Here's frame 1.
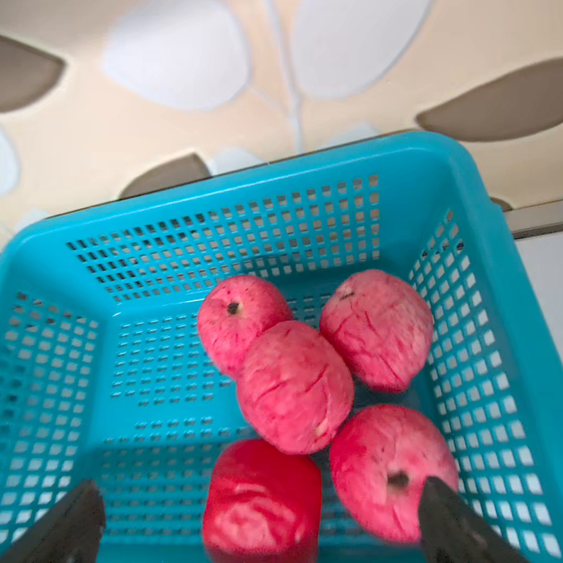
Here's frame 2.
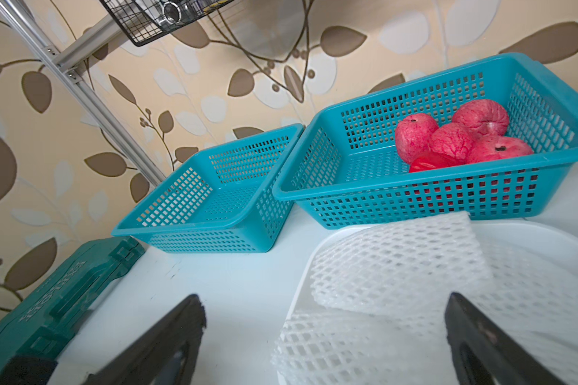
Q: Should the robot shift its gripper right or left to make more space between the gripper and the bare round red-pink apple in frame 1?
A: left
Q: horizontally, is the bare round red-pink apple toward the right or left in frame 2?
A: right
